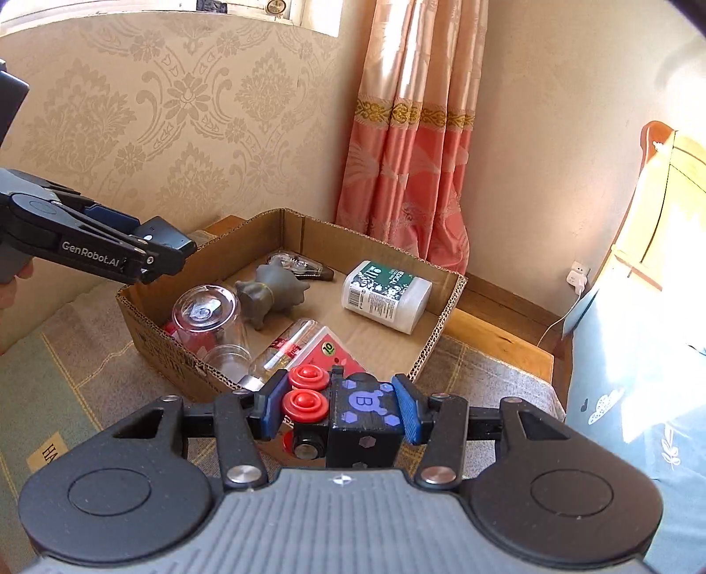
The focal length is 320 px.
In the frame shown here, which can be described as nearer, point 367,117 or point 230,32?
point 230,32

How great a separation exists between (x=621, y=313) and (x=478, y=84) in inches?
34.32

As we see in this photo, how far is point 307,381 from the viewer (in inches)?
4.88

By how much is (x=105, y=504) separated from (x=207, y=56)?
527 millimetres

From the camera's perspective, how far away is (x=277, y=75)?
1.604 ft

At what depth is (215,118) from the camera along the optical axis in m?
0.433

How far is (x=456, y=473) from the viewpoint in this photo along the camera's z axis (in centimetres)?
5.7

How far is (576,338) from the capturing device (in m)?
0.963

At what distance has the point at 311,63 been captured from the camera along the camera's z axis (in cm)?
54.4

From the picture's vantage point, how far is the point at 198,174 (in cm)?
46.2

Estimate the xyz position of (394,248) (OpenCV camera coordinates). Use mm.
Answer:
(59, -62, 366)

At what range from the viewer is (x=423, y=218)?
3.312 ft

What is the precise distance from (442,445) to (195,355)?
0.193 meters

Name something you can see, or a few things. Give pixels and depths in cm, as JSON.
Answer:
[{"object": "box", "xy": [450, 305], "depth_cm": 29.6}, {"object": "table", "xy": [499, 340], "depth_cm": 37.6}, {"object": "pink curtain", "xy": [411, 133], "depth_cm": 73.3}, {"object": "black toy train", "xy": [353, 411], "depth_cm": 11.0}]

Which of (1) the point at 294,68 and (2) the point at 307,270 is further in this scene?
(1) the point at 294,68

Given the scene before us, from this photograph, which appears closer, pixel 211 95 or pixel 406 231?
pixel 211 95

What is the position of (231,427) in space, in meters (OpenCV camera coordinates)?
(-0.028, 0.031, 0.075)

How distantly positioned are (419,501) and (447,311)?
25.4cm
